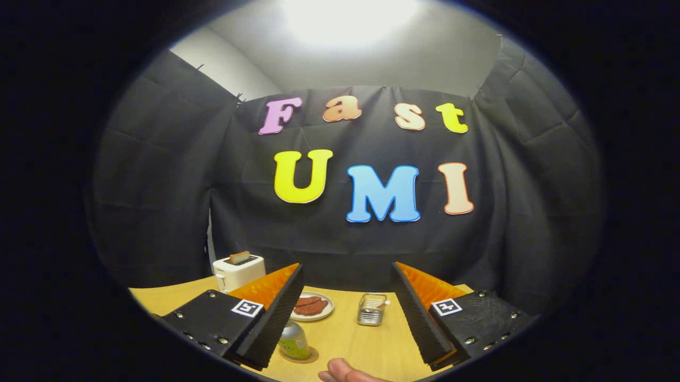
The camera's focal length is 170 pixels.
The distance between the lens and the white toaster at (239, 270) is 17.1 in.
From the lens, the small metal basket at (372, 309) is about 14.6 in away.
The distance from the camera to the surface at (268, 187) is 32.3 in.
